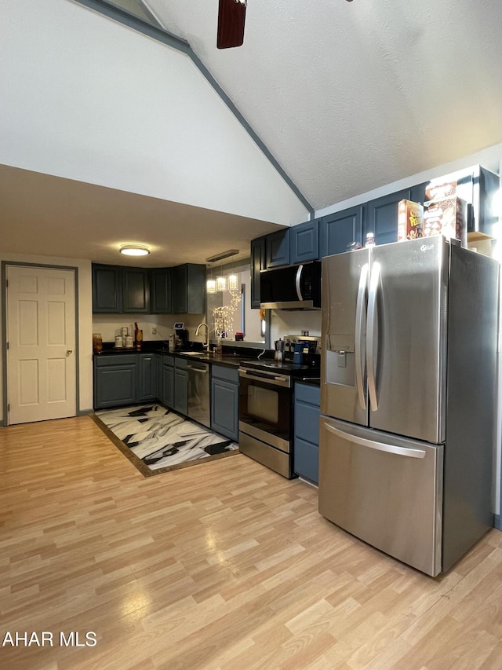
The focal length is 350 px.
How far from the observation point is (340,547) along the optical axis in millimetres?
2018

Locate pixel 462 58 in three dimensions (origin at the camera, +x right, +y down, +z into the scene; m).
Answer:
(1.14, -1.49, 1.89)

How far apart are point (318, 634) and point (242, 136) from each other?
322 cm

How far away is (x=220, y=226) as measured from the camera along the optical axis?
3.26 m

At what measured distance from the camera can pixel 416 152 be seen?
243 centimetres

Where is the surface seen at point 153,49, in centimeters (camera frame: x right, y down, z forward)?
(-67, -196, 240)

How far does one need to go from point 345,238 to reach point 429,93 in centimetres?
104

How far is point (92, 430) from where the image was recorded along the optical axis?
4207 mm

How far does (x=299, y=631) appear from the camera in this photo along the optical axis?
4.79 feet

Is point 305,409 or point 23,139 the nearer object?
point 23,139

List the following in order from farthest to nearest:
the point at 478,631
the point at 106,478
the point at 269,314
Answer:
the point at 269,314
the point at 106,478
the point at 478,631

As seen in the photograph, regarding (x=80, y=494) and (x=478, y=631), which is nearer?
(x=478, y=631)

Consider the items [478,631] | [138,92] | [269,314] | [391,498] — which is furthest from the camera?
[269,314]

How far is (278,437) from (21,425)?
3.50 metres

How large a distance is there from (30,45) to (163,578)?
3.01 m

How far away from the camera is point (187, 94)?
256cm

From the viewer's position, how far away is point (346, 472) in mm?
2098

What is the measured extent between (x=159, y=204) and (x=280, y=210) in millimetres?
1097

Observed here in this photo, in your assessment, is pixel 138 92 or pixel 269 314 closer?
pixel 138 92

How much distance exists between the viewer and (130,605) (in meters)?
1.59

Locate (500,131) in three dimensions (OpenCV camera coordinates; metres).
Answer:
(1.51, -1.23, 2.12)

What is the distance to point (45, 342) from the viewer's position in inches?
183

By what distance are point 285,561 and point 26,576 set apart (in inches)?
52.4
